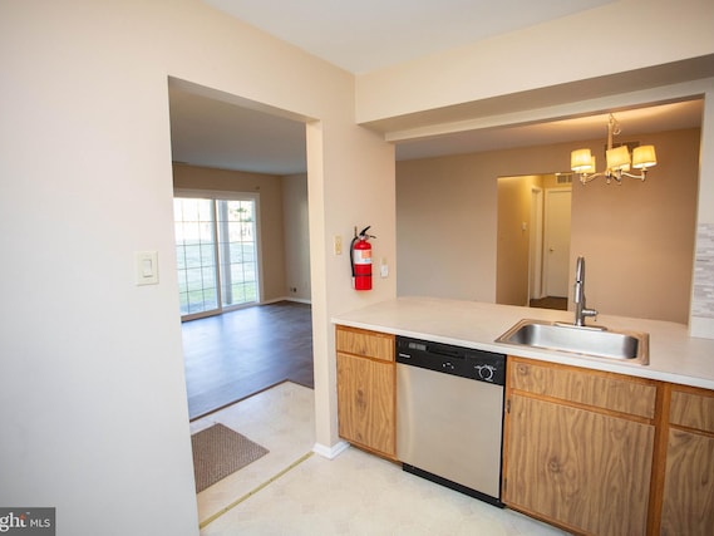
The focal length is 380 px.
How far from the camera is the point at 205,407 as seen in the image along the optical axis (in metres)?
3.14

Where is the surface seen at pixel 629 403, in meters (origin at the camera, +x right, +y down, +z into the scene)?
(1.07, 0.53, 1.47)

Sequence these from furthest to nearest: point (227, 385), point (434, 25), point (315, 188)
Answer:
point (227, 385), point (315, 188), point (434, 25)

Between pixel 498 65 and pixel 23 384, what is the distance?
7.68ft

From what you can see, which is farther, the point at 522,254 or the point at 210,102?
the point at 522,254

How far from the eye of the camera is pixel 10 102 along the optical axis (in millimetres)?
1187

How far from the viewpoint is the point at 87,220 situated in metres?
1.36

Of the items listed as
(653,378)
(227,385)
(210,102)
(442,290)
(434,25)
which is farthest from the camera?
(442,290)

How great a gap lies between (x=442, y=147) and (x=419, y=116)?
8.43 ft

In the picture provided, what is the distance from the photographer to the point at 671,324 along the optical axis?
2.02 meters

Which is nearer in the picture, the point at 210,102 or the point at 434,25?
the point at 434,25

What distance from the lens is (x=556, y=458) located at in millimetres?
1663

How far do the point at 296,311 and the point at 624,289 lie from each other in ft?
15.6

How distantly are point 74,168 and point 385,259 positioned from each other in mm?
1901

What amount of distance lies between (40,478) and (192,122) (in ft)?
10.0

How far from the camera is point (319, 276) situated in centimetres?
235

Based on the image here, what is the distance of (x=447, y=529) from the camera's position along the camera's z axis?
181 centimetres

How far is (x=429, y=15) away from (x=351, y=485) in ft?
7.98

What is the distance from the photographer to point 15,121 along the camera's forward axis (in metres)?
1.20

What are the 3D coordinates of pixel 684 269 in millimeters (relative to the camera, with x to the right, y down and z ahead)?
(3372, 14, 3826)

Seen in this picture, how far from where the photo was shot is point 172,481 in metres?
1.63

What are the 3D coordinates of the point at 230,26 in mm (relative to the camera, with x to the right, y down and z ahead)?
(-571, -1089, 1755)
